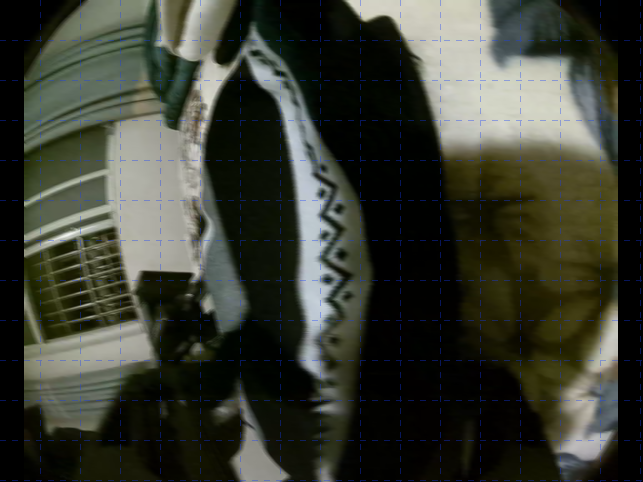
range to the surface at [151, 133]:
100.9 cm.
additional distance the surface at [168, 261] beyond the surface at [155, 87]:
59.5 cm.
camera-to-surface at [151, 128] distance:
100.0 cm.
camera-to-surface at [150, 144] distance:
102.1 cm.
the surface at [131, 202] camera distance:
100.7 cm.
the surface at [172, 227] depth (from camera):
113.7 cm.
